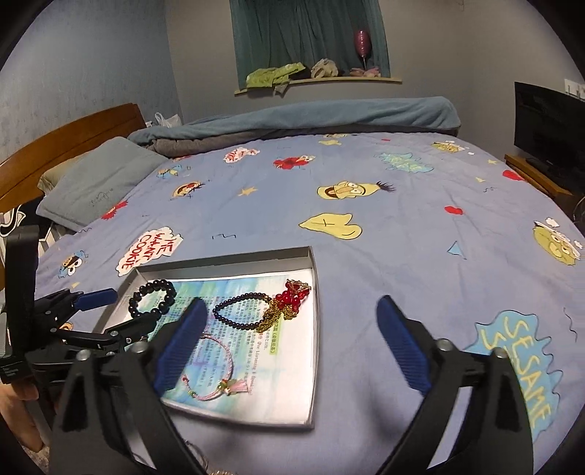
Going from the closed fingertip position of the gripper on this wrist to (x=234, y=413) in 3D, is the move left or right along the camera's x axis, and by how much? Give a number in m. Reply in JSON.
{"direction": "left", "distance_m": 0.048}

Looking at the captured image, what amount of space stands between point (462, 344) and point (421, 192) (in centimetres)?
32.6

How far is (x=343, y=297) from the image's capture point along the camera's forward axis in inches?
9.23

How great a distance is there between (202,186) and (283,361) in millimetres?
591

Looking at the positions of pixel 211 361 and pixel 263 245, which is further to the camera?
pixel 263 245

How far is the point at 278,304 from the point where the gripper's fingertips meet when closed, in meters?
0.12

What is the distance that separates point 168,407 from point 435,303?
0.962ft

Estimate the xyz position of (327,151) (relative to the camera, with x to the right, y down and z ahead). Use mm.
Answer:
(126, -297, 712)

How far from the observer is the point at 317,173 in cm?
55.5

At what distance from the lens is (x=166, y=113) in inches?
66.99

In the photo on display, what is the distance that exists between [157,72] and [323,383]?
2533mm

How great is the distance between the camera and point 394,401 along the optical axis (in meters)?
0.13

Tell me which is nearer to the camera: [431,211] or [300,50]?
[431,211]

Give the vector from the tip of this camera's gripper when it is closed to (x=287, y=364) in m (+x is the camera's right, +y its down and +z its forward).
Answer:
(-0.003, 0.077, 0.054)

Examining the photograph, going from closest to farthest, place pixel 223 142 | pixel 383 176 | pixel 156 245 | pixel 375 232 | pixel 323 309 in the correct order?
pixel 323 309
pixel 375 232
pixel 156 245
pixel 383 176
pixel 223 142

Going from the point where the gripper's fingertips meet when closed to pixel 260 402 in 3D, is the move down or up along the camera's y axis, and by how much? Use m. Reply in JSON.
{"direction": "down", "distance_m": 0.103}

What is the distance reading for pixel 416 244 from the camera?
0.911 feet

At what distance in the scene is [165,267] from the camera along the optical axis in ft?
0.99

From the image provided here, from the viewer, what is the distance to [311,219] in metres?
0.38

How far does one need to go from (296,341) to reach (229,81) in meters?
2.36

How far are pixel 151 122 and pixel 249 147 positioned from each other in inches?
53.47

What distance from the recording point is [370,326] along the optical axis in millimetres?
197

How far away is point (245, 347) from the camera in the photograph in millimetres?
206

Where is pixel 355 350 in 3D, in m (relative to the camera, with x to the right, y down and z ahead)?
(0.060, 0.101, 0.180)

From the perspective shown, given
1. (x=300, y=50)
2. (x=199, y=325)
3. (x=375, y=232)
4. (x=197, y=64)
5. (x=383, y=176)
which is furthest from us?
(x=300, y=50)

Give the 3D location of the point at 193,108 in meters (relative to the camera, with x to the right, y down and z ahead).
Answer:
(-1.030, -1.399, 1.951)

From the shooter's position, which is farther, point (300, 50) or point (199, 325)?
point (300, 50)
